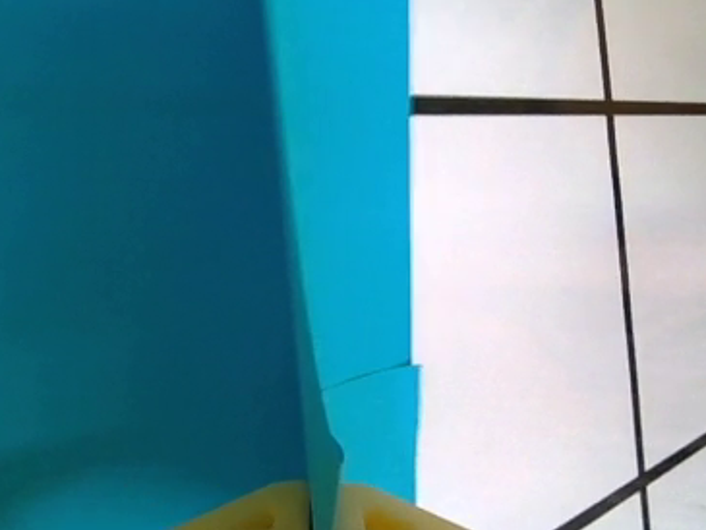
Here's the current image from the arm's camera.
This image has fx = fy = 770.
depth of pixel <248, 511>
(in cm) 8.3 centimetres
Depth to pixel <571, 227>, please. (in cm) 18.9 centimetres
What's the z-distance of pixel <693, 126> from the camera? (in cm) 23.7 centimetres
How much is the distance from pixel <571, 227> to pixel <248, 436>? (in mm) 103 millimetres
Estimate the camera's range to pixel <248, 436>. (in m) 0.122 metres
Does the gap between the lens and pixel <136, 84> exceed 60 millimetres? yes
